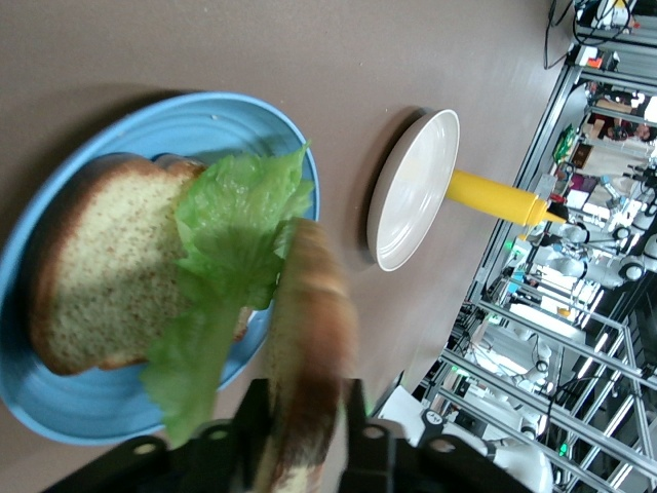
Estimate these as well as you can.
- TCP lateral offset to the blue plate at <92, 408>: 4.5 inches left
- the blue plate forward distance from tips along the gripper's pointing direction: 1.5 inches
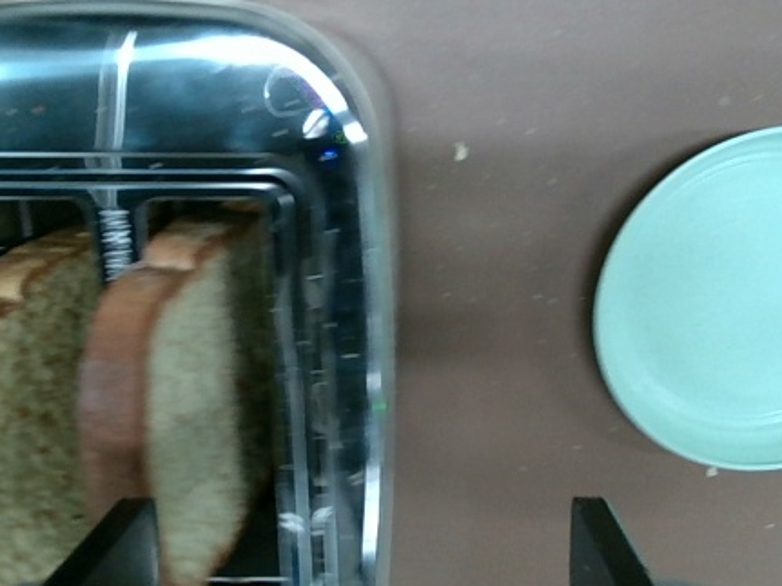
- TCP lateral offset to the toaster: 3.0 inches left
- the toaster forward distance from tips along the gripper's pointing direction: 1.5 inches
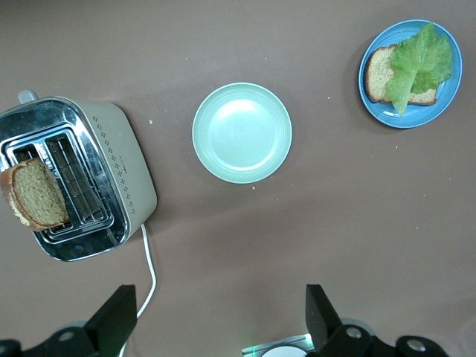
- TCP lateral offset to the toaster bread at <30, 189>: 11.5 inches left
- the toaster bread at <30, 189> forward distance from tips along the gripper's pointing direction: 9.9 inches
